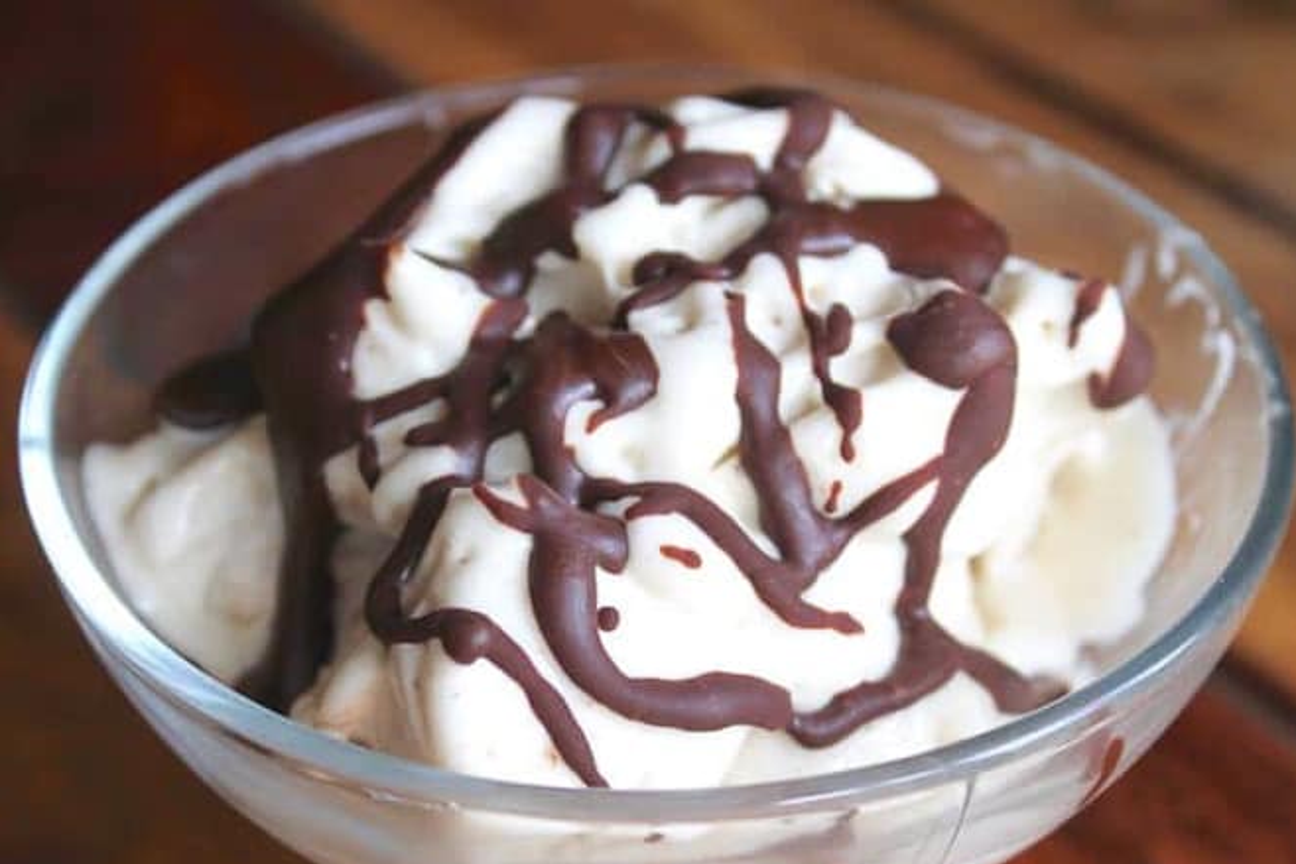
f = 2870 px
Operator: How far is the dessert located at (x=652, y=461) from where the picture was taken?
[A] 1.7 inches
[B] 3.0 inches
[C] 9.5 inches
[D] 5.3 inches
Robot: C
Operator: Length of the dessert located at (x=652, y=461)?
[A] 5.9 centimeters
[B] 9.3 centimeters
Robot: B
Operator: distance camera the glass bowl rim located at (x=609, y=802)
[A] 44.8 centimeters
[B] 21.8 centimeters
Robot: B
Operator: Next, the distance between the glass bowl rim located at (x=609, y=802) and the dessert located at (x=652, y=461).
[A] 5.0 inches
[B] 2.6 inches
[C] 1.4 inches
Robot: C
